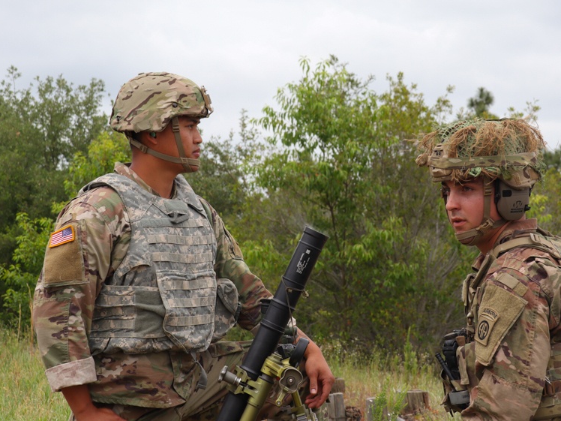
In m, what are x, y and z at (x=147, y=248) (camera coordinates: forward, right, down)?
(3.57, -0.65, 0.18)

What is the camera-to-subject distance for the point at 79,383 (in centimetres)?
323

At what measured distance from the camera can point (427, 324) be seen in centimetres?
1389

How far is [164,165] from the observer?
392 cm

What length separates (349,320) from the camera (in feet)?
45.1

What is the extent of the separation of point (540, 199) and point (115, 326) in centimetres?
1213

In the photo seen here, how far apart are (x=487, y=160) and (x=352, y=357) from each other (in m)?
8.95

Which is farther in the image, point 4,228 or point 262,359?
point 4,228

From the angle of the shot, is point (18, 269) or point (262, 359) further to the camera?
point (18, 269)

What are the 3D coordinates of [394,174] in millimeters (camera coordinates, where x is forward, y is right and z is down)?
(14242, 2243, -710)

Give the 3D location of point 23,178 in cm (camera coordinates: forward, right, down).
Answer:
(2394, -844, -104)

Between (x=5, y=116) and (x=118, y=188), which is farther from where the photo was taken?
(x=5, y=116)

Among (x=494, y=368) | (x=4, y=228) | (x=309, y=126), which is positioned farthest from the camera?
(x=4, y=228)

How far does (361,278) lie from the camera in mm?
13505

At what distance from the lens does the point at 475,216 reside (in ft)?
10.9

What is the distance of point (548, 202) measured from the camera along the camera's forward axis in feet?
63.2

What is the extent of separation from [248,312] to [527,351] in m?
1.82

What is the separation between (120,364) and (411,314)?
34.9 ft

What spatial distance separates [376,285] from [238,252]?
9497 mm

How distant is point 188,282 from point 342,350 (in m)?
9.30

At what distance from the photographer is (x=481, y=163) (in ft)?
10.7

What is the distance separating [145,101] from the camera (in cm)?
386

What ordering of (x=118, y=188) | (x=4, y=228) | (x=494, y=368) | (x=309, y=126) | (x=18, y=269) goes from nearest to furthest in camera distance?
(x=494, y=368) → (x=118, y=188) → (x=309, y=126) → (x=18, y=269) → (x=4, y=228)
